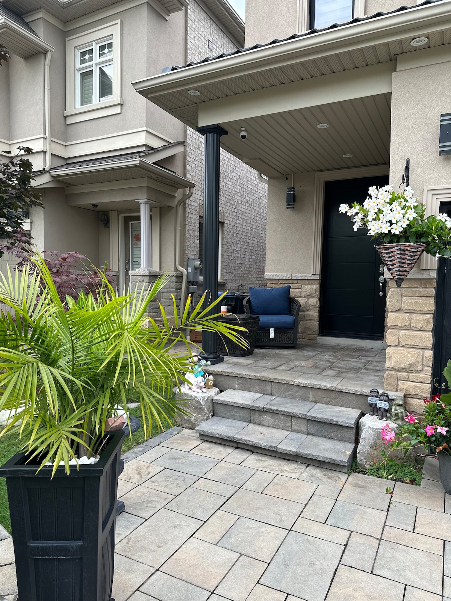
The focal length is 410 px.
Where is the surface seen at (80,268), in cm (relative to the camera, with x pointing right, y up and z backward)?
(-250, 55, -702)

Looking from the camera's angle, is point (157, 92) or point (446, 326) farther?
point (157, 92)

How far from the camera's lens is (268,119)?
12.8 ft

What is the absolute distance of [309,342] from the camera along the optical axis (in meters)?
5.74

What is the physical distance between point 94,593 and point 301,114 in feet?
12.5

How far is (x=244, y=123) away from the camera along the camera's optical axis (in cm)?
398

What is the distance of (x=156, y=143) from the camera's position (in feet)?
21.5

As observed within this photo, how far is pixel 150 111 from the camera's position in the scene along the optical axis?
6.44m

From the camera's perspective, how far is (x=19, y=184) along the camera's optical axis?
3.27 meters

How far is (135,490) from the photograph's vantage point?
2518 mm

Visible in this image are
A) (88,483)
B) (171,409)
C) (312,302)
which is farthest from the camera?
(312,302)

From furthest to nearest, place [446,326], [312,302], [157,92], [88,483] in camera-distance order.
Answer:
[312,302], [157,92], [446,326], [88,483]

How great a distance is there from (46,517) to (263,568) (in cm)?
105

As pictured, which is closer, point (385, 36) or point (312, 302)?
point (385, 36)

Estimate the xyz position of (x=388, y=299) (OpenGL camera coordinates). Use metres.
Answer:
(1.21, 0.01, -3.03)

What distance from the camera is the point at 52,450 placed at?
3.95ft

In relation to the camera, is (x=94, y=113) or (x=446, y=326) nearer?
(x=446, y=326)

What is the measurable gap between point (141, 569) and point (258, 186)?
9393 millimetres

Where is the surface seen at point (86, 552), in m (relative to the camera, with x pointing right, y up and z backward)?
(-0.46, -0.83, -1.35)

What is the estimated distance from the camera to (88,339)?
1.43 m

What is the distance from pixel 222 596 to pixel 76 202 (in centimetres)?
647

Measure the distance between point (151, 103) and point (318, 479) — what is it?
599 centimetres

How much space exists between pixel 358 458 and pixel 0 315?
2.46 m
